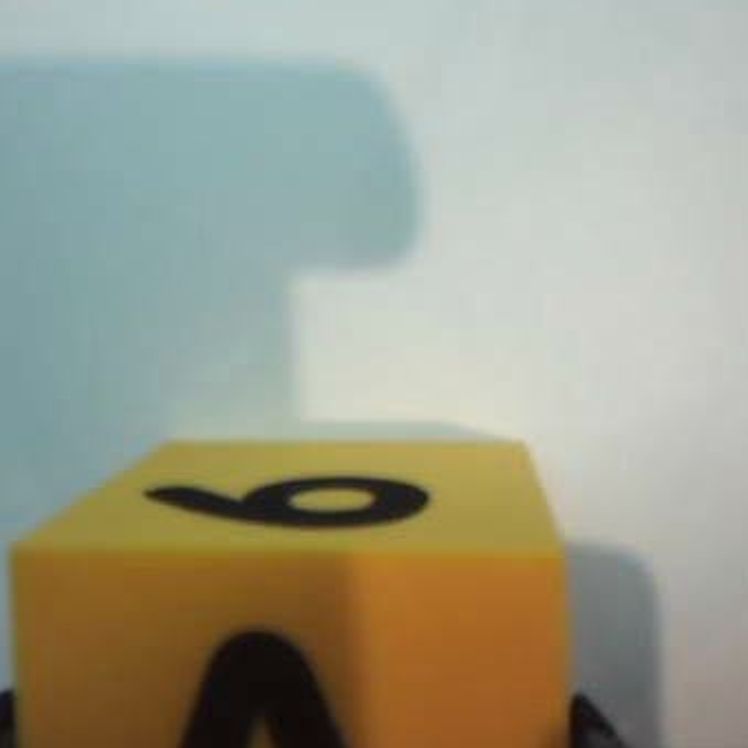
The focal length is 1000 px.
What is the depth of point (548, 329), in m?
0.14
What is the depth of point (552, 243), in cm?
13.5
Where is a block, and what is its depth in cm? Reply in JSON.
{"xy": [290, 649], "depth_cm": 8.8}
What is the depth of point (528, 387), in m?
0.14
